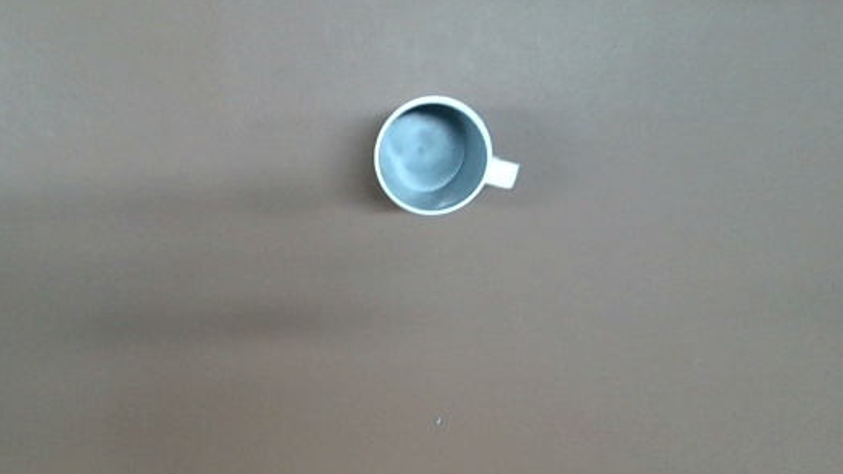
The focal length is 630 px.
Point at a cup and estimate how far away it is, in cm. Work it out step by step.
Position in the image: (436, 162)
Edges: (379, 177), (487, 133)
Size in the image = √((487 − 379)² + (177 − 133)²) = 117 px
True size ≈ 9.7 cm
Depth = focal length × true size ÷ size in the image = 630 × 9.7 ÷ 117 = 52.2 cm
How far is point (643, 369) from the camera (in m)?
0.591
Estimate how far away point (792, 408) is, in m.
0.598
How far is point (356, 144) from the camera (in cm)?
53.7
